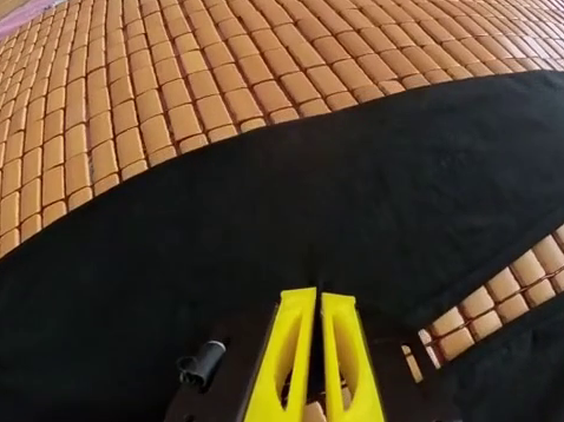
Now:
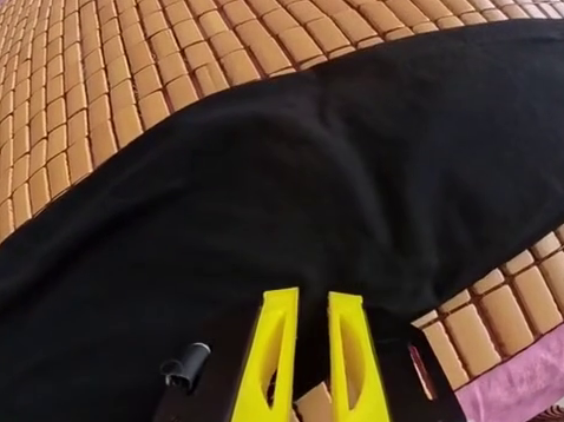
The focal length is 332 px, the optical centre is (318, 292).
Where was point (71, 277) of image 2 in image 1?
out of view
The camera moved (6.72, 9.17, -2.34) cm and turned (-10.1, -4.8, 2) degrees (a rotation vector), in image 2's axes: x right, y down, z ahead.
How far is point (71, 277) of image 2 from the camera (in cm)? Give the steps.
Same point in image 1: out of view, so can't triangulate
Depth by eye ≈ 20.3 cm
